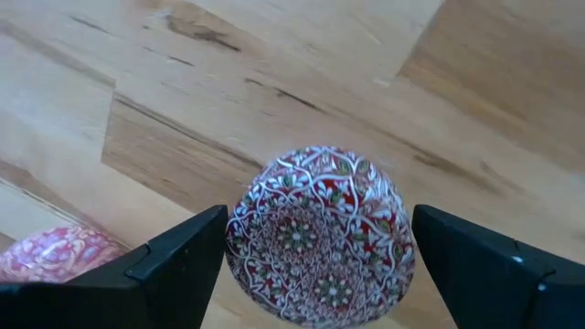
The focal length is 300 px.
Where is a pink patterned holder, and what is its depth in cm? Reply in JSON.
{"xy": [320, 254], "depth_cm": 9.0}
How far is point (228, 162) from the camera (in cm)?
12.6
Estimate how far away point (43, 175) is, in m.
0.149
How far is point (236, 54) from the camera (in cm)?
10.8
